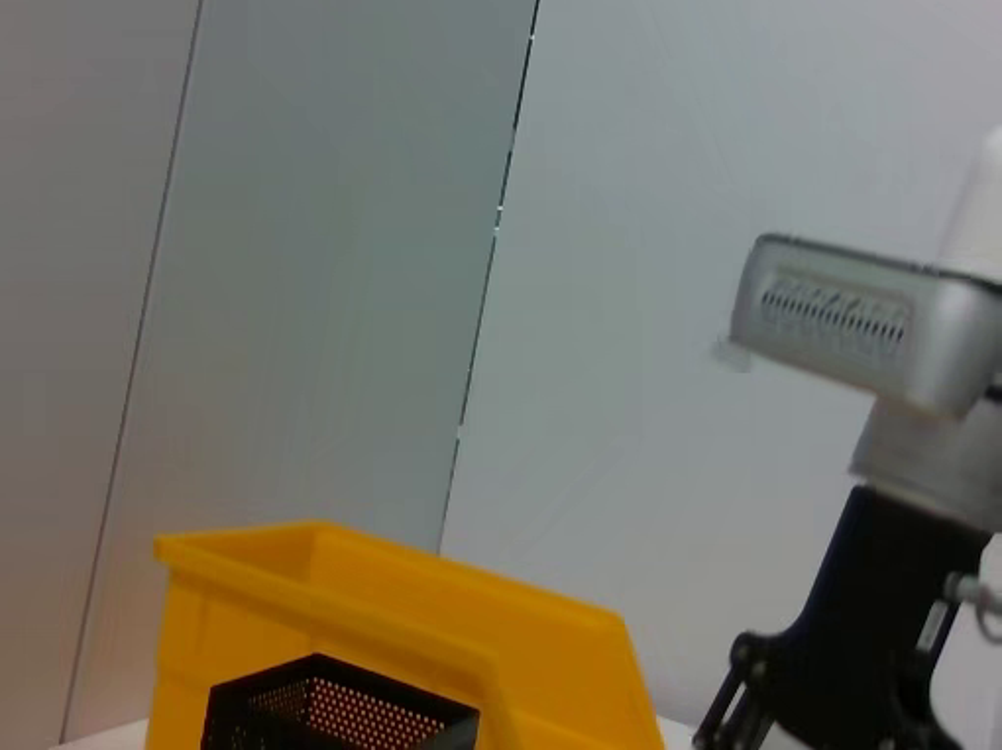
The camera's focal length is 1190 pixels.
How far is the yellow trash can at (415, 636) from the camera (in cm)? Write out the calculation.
Real size ≈ 21.9 cm
Endpoints: (162, 636), (627, 636)
Apparent size = 627 - 162 = 465 px
Depth = focal length × real size / apparent size = 1190 × 21.9 / 465 = 56.0 cm
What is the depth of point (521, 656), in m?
0.593
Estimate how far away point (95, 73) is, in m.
0.555
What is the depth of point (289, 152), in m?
0.695
